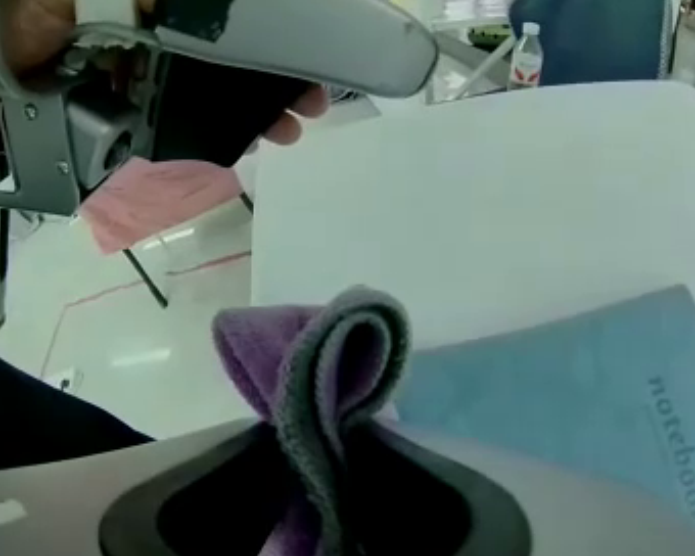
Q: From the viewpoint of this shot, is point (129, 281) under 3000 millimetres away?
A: Yes.
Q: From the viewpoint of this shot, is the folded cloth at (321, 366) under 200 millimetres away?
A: Yes.
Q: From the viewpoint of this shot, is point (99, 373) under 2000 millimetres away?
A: Yes.
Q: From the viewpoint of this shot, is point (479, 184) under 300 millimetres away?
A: Yes.
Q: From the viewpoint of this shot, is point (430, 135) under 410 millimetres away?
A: Yes.
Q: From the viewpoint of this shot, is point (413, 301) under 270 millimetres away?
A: Yes.
